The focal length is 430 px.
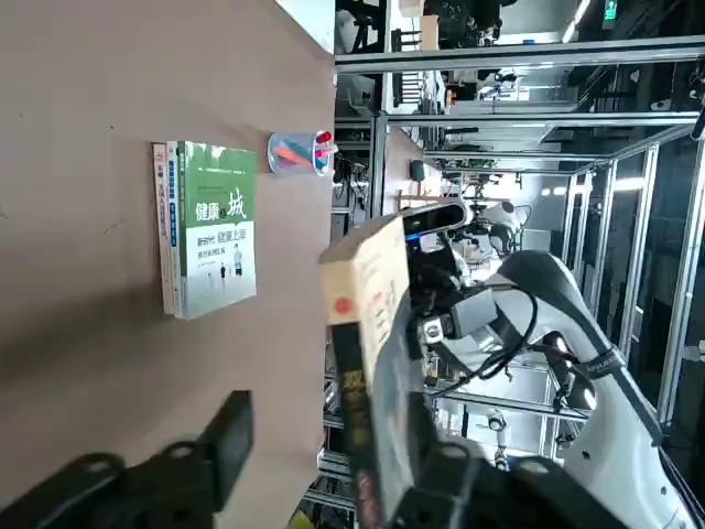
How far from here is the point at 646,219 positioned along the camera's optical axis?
195.1 centimetres

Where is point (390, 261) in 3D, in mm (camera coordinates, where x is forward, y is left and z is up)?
(267, -22, 6)

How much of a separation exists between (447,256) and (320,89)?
75.8cm

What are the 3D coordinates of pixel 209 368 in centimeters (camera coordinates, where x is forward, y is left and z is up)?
(70.6, 23.9, -16.2)

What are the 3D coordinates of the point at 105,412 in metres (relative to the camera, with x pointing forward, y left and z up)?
(0.505, 0.297, -0.169)

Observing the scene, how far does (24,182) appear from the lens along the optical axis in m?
0.396

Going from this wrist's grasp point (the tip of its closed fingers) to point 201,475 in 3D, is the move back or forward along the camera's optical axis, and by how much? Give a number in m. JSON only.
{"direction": "back", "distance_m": 0.054}

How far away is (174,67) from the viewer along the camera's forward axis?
568 millimetres

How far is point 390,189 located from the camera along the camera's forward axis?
1.954 m

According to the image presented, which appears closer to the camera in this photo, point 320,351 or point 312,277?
point 312,277

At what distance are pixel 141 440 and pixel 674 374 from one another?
5.981ft

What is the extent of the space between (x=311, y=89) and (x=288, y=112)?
0.476ft

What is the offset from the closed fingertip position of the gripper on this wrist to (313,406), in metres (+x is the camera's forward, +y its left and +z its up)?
(1.042, 0.107, -0.330)

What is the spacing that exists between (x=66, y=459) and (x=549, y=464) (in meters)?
0.534

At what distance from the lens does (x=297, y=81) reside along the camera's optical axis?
0.937 metres

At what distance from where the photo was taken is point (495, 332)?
21.21 inches

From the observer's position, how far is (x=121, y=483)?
10.2 centimetres

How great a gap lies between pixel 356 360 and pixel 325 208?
0.997 metres

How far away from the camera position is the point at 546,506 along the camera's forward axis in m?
0.088

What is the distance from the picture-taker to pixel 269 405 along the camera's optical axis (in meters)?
0.932

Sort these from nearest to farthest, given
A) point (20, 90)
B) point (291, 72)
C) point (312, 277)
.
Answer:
point (20, 90), point (291, 72), point (312, 277)

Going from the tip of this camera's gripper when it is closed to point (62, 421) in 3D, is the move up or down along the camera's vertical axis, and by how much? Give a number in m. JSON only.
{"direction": "down", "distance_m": 0.111}

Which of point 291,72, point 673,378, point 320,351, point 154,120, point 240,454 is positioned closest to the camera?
point 240,454

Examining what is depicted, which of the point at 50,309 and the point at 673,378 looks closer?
the point at 50,309

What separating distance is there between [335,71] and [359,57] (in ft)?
0.242

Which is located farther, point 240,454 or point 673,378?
point 673,378

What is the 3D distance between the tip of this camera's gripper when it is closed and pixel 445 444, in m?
0.057
